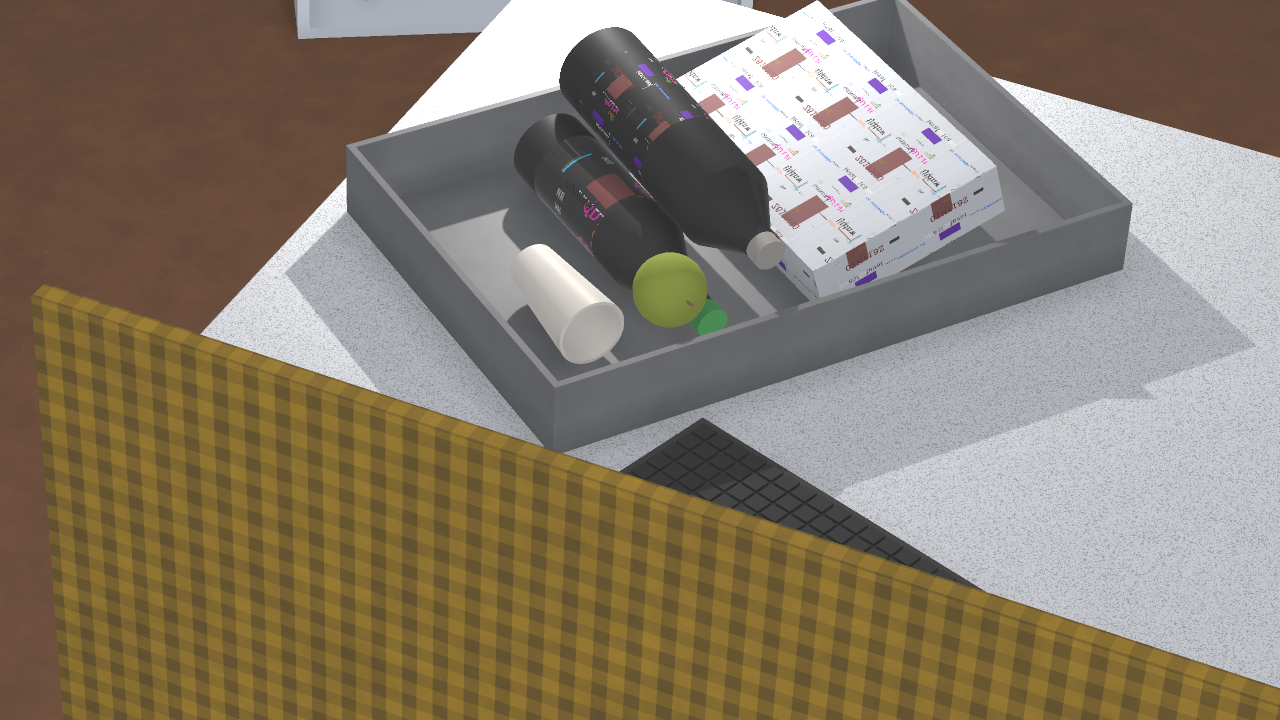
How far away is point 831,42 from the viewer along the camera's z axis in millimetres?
3511

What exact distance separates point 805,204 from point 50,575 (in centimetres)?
128.9

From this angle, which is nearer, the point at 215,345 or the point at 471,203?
the point at 215,345

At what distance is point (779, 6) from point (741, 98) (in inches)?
72.11

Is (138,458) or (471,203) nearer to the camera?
(138,458)

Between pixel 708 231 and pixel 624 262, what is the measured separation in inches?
3.34

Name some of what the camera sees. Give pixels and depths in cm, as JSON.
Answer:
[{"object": "box", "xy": [844, 152], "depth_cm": 340.3}, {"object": "bottle", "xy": [670, 145], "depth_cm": 332.0}]

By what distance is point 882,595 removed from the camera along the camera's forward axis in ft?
9.133

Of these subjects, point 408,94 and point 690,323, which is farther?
point 408,94

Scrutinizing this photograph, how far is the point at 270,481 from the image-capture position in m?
3.003

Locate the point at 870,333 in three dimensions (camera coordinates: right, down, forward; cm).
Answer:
(20.5, -2.4, 329.8)

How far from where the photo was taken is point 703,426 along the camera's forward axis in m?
3.192

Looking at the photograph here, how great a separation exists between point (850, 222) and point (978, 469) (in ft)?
0.931

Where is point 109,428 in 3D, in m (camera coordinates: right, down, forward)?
(-0.436, 0.056, 3.050)

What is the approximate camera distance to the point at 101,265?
4745 millimetres

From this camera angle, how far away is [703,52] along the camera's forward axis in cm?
355.5

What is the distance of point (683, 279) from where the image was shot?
3.219 m

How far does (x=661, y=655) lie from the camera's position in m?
2.921
